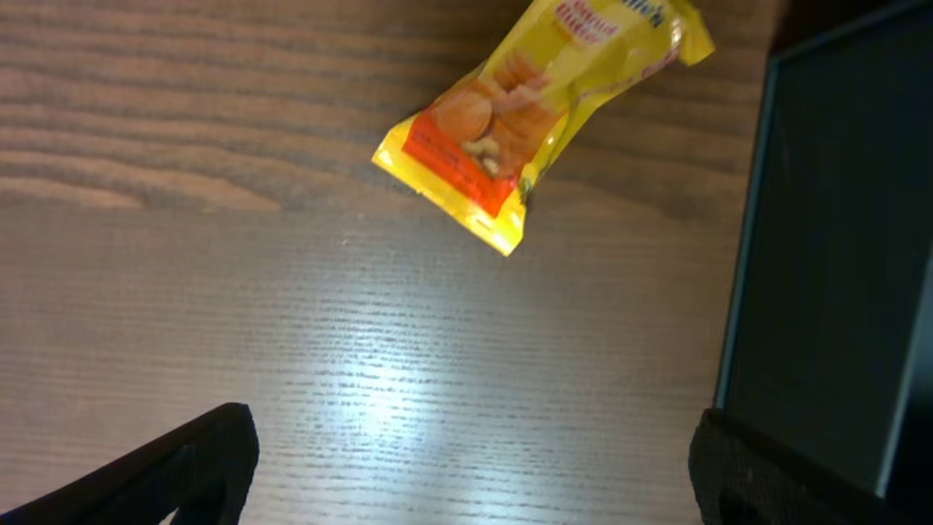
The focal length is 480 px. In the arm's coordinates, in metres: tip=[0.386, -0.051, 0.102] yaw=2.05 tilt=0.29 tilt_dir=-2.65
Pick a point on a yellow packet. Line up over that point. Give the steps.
Yellow packet: pixel (471, 152)
Going straight down, the gripper lands at: (468, 299)
Error right in the picture: about 0.000 m
Error up in the picture: about 0.060 m
Picture right, in the arm's axes = (cos(yaw), sin(yaw)) = (cos(2.05), sin(2.05)) = (-0.461, 0.887)
Picture up, in the arm's axes = (-sin(yaw), cos(yaw)) = (-0.887, -0.461)
Move = error right * picture right + error up * picture up = 0.000 * (-0.461, 0.887) + 0.060 * (-0.887, -0.461) = (-0.053, -0.028) m
Goal = tip + move = (0.386, -0.051) + (-0.053, -0.028) = (0.333, -0.079) m
Length of the move = sqrt((-0.053)^2 + (-0.028)^2) = 0.060 m
Lined up to begin with (within 0.02 m)? 0.060 >= 0.02, so no
